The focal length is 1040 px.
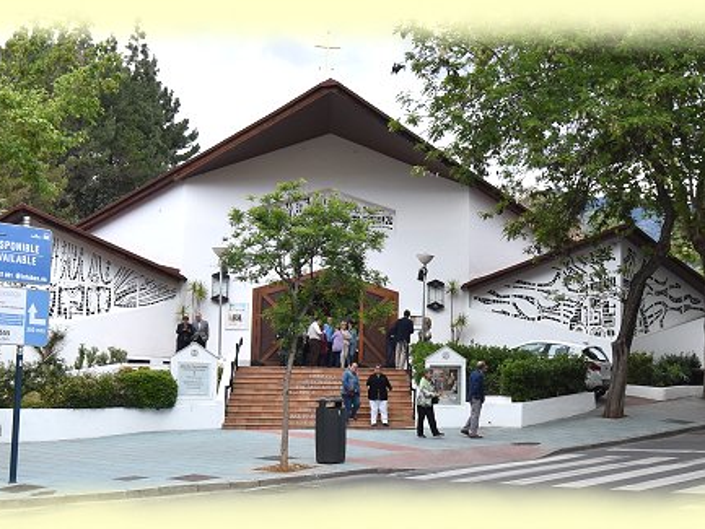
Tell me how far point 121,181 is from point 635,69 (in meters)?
36.3

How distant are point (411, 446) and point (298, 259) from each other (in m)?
5.28

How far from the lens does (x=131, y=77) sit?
56683 mm

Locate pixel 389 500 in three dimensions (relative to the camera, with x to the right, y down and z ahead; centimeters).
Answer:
(51, 322, 1422)

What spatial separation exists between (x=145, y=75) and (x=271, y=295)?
95.7 feet

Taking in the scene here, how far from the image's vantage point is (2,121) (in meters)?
17.7

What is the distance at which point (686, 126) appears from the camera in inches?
858

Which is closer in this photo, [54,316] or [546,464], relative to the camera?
[546,464]

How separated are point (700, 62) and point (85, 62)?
42.5 feet

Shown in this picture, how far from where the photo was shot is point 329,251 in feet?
61.6

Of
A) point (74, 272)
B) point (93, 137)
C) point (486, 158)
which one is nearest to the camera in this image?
point (486, 158)

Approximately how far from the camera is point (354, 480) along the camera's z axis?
17079mm

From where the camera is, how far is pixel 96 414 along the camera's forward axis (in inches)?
913

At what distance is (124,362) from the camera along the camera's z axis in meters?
29.7

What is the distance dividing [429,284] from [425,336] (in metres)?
2.34

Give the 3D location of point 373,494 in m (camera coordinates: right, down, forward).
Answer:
(0.30, 3.33, 15.09)

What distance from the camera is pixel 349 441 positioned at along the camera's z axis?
73.3 feet

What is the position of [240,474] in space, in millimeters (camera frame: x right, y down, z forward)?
(-1873, 3508, 17193)

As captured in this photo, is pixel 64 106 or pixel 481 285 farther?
pixel 481 285

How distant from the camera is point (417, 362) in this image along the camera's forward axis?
87.7ft

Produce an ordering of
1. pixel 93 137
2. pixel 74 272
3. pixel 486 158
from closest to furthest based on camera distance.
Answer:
pixel 486 158, pixel 74 272, pixel 93 137

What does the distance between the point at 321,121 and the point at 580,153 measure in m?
11.4
